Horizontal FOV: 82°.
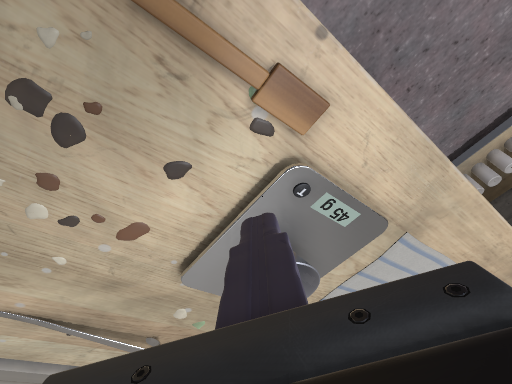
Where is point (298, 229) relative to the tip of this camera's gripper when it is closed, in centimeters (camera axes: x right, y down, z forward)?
(4.4, 1.7, 14.7)

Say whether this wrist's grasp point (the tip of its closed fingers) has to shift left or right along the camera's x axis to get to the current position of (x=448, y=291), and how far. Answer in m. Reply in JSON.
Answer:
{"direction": "right", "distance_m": 0.036}

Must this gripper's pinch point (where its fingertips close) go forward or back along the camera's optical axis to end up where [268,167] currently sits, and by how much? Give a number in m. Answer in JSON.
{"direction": "forward", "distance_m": 0.107}

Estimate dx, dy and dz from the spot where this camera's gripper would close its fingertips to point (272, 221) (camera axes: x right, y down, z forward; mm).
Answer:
(5, -9, -21)

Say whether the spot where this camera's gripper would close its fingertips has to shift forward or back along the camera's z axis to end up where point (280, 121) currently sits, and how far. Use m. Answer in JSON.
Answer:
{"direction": "forward", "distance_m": 0.077}

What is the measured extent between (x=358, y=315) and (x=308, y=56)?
21.3cm

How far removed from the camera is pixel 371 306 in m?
0.064

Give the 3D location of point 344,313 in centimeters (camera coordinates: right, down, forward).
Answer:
(2.0, 2.7, 6.5)

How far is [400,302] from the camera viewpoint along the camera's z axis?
6.3 cm

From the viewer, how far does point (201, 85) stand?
0.755ft

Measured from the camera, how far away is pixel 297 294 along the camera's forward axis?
9.4 centimetres

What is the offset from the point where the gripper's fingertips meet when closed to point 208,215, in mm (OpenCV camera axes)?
(-56, 0, 137)

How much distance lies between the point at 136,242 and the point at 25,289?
0.515 ft

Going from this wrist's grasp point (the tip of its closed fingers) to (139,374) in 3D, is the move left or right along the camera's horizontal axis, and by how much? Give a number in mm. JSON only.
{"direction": "left", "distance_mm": 31}

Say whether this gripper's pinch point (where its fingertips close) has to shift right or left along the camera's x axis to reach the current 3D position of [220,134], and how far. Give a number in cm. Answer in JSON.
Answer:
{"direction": "left", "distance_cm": 3.6}

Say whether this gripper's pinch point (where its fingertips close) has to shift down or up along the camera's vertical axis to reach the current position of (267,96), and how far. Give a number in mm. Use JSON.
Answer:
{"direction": "up", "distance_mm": 103}

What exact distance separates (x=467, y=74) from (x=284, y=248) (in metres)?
1.505

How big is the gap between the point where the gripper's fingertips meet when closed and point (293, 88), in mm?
123

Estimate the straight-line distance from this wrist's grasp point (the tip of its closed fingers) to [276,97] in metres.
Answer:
0.117

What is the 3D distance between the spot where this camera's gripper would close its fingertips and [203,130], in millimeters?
117
